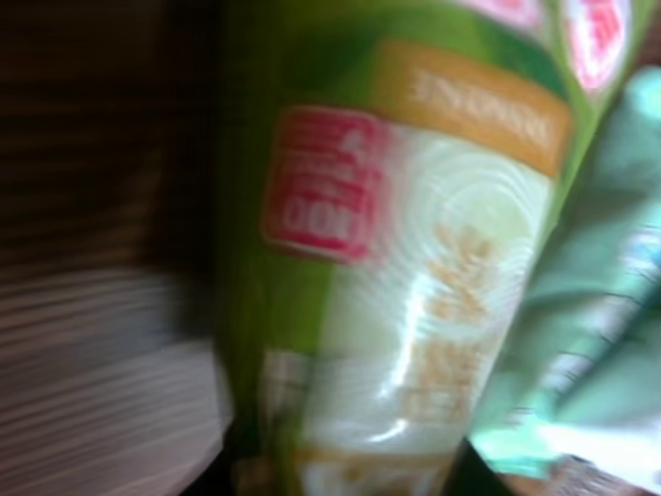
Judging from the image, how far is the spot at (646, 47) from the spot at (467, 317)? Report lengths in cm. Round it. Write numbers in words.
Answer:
Eleven centimetres
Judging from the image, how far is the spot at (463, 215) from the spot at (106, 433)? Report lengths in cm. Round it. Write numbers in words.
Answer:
Eleven centimetres
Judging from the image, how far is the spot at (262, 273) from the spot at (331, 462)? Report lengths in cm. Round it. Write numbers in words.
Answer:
Three centimetres
